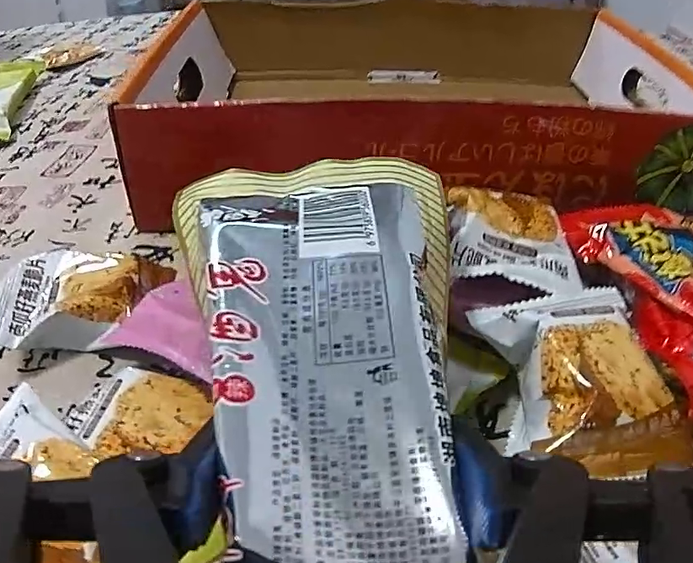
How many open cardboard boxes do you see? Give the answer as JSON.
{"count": 1}
Which is the more faraway one, the long silver foil snack packet near (x=327, y=353) or the open orange cardboard box near (x=433, y=135)? Format: JSON
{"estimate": "open orange cardboard box"}
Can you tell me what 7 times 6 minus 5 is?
It is 37
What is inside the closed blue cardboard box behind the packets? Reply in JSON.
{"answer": "The cardboard box is not closed or blue; it is open, with a red front, and it looks empty apart from a small white label."}
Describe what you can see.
Your gripper is at a silver foil packet with a barcode, among small wrapped snacks on a surface covered with printed characters, with an open red cardboard box behind.
What's the depth to the surface at (x=7, y=446), in centimetres? Format: JSON
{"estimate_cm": 17.0}
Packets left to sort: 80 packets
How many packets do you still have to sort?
80 packets
